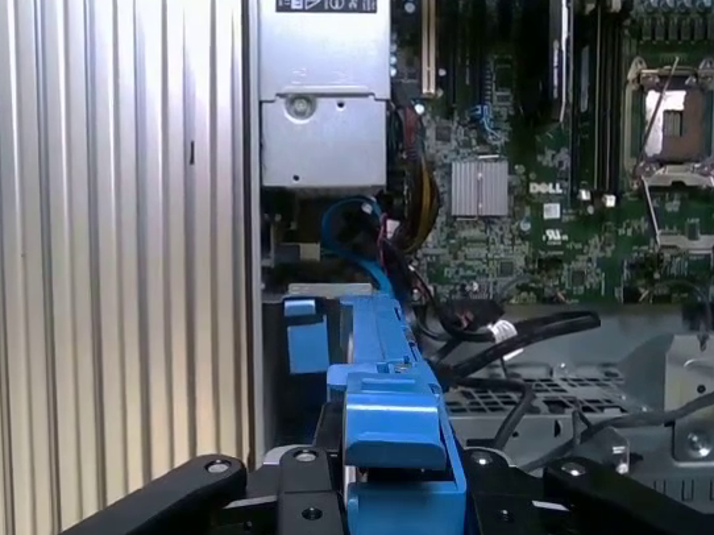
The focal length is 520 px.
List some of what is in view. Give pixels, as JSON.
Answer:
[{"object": "black wires", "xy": [514, 331]}]

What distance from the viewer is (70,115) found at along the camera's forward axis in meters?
0.41

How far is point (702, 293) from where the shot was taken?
0.42 meters

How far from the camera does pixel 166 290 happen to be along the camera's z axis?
420 millimetres

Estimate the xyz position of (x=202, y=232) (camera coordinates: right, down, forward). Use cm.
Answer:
(-12.6, -2.8, 41.8)

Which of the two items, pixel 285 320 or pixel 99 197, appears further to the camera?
pixel 99 197

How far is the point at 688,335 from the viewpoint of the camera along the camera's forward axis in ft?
1.13

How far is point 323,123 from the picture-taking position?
258 millimetres

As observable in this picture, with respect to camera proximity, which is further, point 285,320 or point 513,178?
point 513,178

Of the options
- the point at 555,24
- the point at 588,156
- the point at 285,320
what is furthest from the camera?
the point at 588,156

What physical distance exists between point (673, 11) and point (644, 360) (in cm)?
26.8

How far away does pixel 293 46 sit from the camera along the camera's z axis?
0.828 feet

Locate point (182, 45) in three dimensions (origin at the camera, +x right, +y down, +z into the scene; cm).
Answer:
(-14.0, -17.8, 40.8)

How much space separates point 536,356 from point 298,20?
12.65 inches

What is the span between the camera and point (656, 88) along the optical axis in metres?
0.41

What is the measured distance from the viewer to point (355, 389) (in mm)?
123

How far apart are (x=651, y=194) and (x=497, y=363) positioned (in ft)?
0.59

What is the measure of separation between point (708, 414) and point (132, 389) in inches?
16.65
